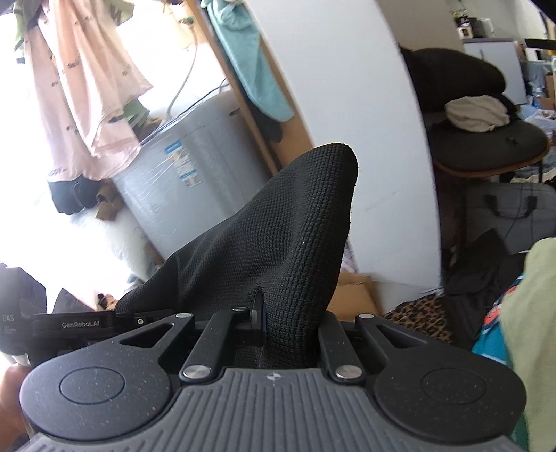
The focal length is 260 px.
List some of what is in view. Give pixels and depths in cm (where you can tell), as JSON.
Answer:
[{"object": "grey wrapped appliance", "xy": [194, 181], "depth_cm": 73.9}, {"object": "leopard-print cloth", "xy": [420, 313], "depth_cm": 59.7}, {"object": "garment", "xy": [288, 229]}]

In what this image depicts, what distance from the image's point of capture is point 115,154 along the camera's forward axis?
27.94 inches

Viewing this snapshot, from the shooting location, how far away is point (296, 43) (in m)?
0.392

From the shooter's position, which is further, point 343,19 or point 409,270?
point 409,270

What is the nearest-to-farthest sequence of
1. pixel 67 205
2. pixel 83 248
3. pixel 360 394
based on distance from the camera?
pixel 360 394 → pixel 67 205 → pixel 83 248

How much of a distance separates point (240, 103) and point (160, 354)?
872 mm

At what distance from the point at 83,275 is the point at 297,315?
1192 millimetres

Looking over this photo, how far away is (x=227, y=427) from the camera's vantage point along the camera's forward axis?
40mm

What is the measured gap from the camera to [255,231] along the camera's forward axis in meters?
0.150

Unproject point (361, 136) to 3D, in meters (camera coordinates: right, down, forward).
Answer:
(0.174, -0.201, 0.477)

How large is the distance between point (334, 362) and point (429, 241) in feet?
2.072

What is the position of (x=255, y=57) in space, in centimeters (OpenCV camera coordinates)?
(-5.9, -54.1, 65.5)

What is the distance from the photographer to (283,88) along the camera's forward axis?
72.1 centimetres

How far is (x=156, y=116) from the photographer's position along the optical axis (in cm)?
104.0

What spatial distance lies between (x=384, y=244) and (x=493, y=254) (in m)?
0.410

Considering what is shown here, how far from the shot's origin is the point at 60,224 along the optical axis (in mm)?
865

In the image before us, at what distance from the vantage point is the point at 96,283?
954 mm

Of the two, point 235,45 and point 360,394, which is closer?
point 360,394
